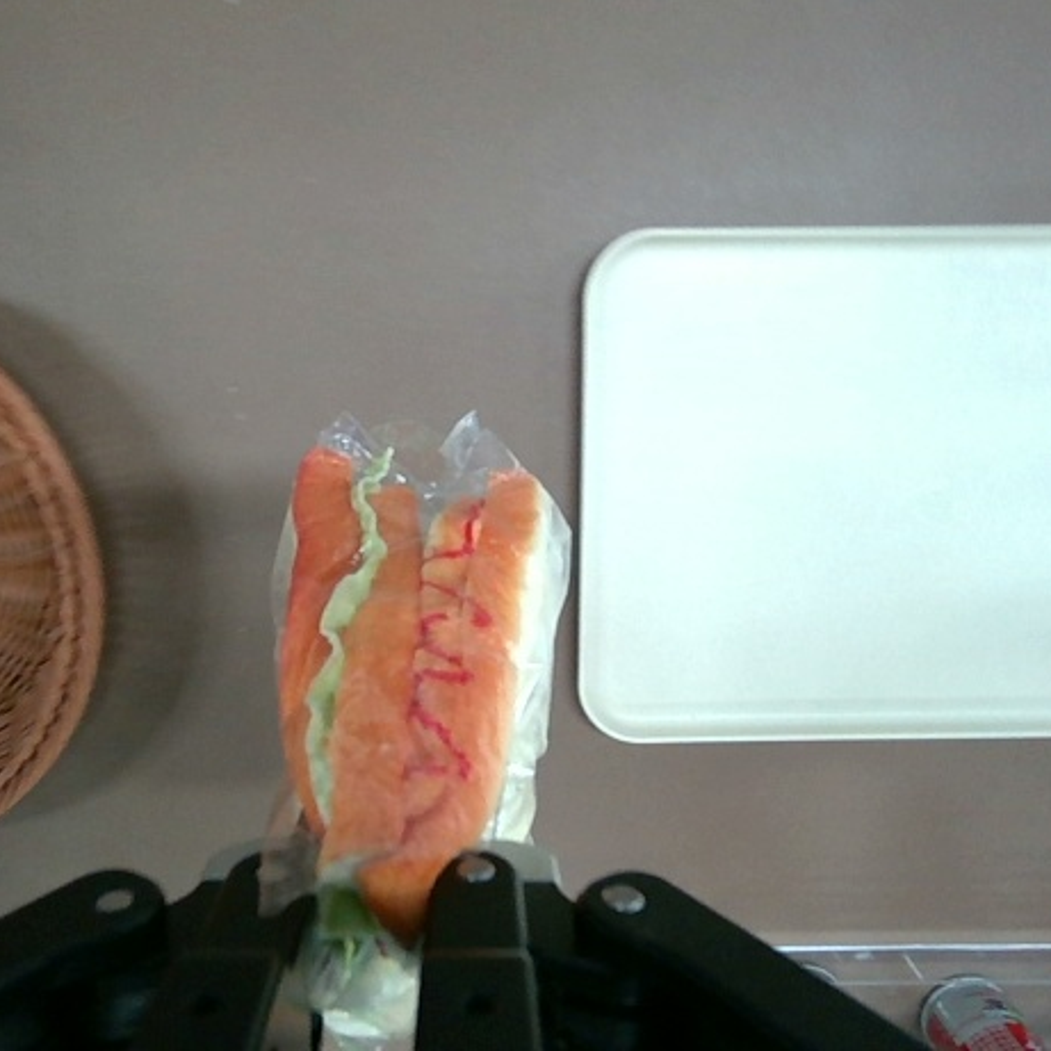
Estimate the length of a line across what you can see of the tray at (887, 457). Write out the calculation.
Real size ≈ 27.0 cm
Edges: (881, 228), (887, 736)
Size in the image = √((887 - 881)² + (736 - 228)²) = 508 px
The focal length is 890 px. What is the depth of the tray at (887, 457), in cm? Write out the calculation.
Distance = focal length · real size / size in the image = 890 · 27.0 / 508 = 47.3 cm
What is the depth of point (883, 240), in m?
0.434
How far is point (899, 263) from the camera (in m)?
0.436
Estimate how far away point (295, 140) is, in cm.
42.8
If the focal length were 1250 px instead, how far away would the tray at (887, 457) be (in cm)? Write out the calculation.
Distance = focal length · real size / size in the image = 1250 · 27.0 / 508 = 66.4 cm
